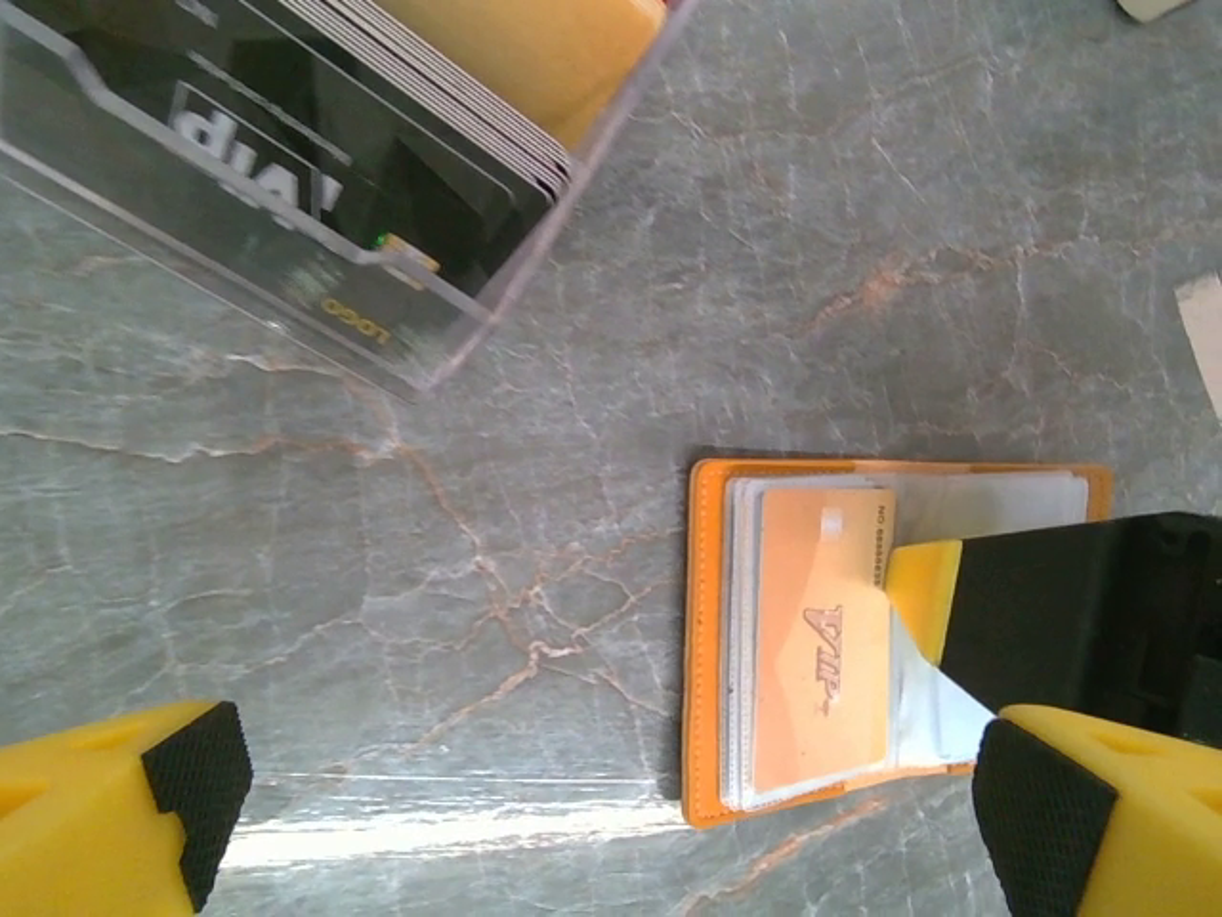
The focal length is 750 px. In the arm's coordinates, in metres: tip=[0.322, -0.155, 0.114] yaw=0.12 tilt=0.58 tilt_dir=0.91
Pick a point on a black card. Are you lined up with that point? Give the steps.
Black card: at (285, 153)
Where the gripper would land: (442, 581)
Error right in the picture ≈ -0.034 m
Error up in the picture ≈ 0.090 m
Picture right, in the arm's axes = (cos(yaw), sin(yaw)) = (cos(0.12), sin(0.12)) = (0.993, 0.120)
Picture up, in the arm's axes = (-sin(yaw), cos(yaw)) = (-0.120, 0.993)
Move = error right × picture right + error up × picture up = -0.034 × (0.993, 0.120) + 0.090 × (-0.120, 0.993) = (-0.045, 0.085) m
Goal = tip + move = (0.322, -0.155) + (-0.045, 0.085) = (0.277, -0.070) m
Length of the move = √((-0.045)² + 0.085²) = 0.096 m
Lined up (within 0.02 m)? 0.096 ≥ 0.02, so no
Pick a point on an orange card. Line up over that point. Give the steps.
Orange card: at (812, 652)
Where the gripper would land: (442, 581)
Error right in the picture ≈ 0.105 m
Error up in the picture ≈ -0.029 m
Picture right, in the arm's axes = (cos(yaw), sin(yaw)) = (cos(0.12), sin(0.12)) = (0.993, 0.120)
Picture up, in the arm's axes = (-sin(yaw), cos(yaw)) = (-0.120, 0.993)
Move = error right × picture right + error up × picture up = 0.105 × (0.993, 0.120) + (-0.029) × (-0.120, 0.993) = (0.108, -0.016) m
Goal = tip + move = (0.322, -0.155) + (0.108, -0.016) = (0.430, -0.171) m
Length of the move = √(0.108² + (-0.016)²) = 0.109 m
Already lined up (within 0.02 m)? 0.109 ≥ 0.02, so no
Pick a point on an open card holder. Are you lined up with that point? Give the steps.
Open card holder: at (995, 501)
Where the gripper would land: (442, 581)
Error right in the picture ≈ 0.178 m
Error up in the picture ≈ 0.012 m
Picture right, in the arm's axes = (cos(yaw), sin(yaw)) = (cos(0.12), sin(0.12)) = (0.993, 0.120)
Picture up, in the arm's axes = (-sin(yaw), cos(yaw)) = (-0.120, 0.993)
Move = error right × picture right + error up × picture up = 0.178 × (0.993, 0.120) + 0.012 × (-0.120, 0.993) = (0.175, 0.033) m
Goal = tip + move = (0.322, -0.155) + (0.175, 0.033) = (0.497, -0.122) m
Length of the move = √(0.175² + 0.033²) = 0.178 m
Lined up (within 0.02 m)? 0.178 ≥ 0.02, so no
